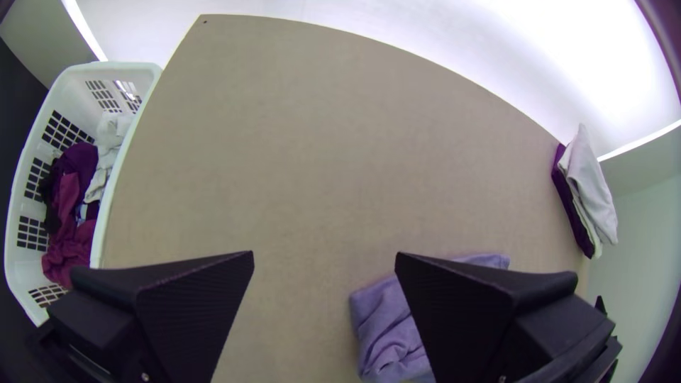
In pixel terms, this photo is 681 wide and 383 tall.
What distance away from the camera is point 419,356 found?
0.21 m

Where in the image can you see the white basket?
[70,99]

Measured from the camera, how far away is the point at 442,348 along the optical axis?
6.3 cm

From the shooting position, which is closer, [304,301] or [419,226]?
[304,301]

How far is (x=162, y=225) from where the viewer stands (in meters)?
0.26

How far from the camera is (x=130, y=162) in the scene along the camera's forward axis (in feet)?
0.86

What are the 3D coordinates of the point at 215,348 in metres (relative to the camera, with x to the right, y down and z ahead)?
(-0.039, 0.055, 0.069)

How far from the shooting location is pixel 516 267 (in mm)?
339

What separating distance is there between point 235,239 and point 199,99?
0.20m

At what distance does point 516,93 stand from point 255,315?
0.72 m

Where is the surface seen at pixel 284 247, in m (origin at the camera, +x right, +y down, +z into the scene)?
(-0.046, 0.060, 0.281)

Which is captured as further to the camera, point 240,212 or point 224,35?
point 224,35

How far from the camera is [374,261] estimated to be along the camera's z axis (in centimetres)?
29.6

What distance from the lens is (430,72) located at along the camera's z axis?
1.257ft

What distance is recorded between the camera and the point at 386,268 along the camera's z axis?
29.7 cm

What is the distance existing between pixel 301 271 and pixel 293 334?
81 mm

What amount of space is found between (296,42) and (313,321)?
41.3 cm

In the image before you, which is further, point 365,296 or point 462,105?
point 462,105
